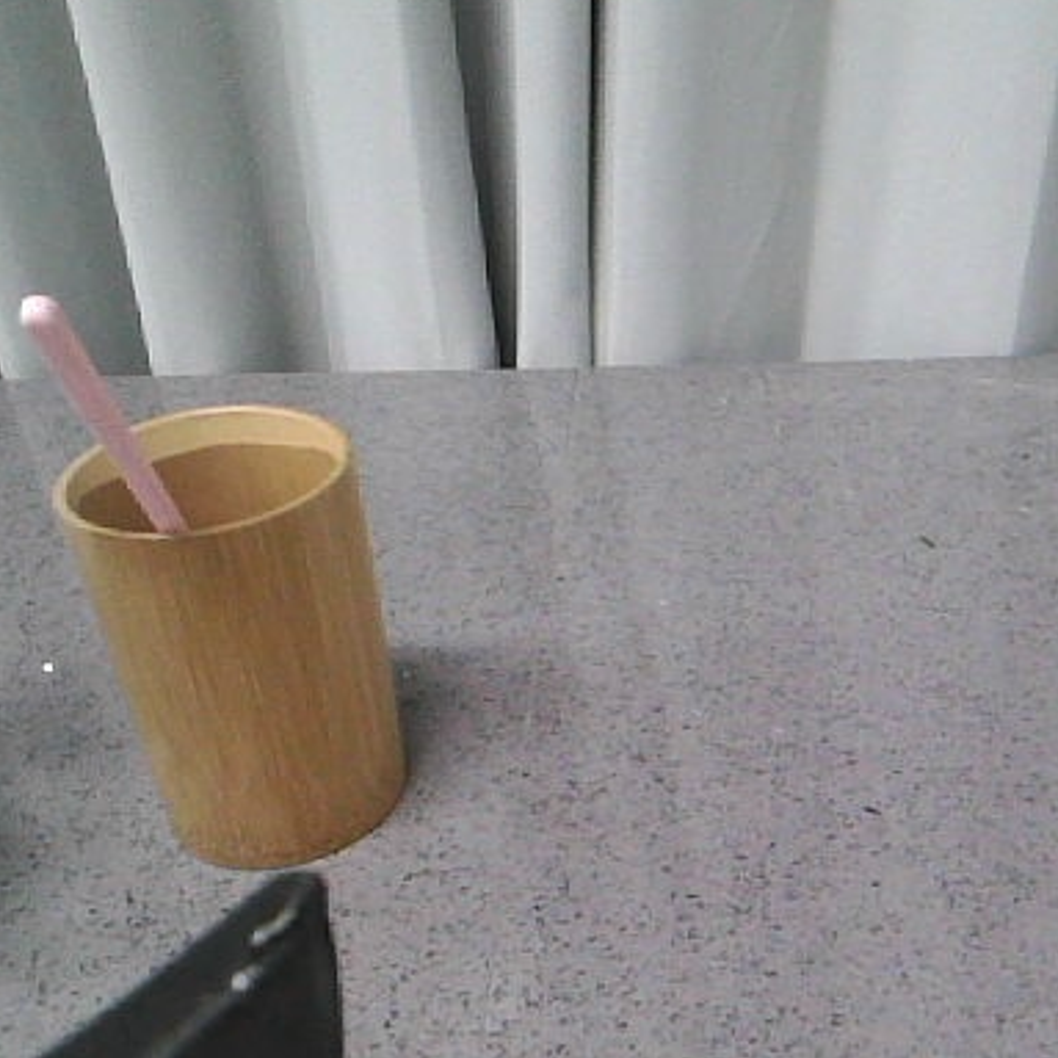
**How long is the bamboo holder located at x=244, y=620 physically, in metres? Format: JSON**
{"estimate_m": 0.147}

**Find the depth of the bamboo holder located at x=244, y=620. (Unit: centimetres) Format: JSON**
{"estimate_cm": 38.7}

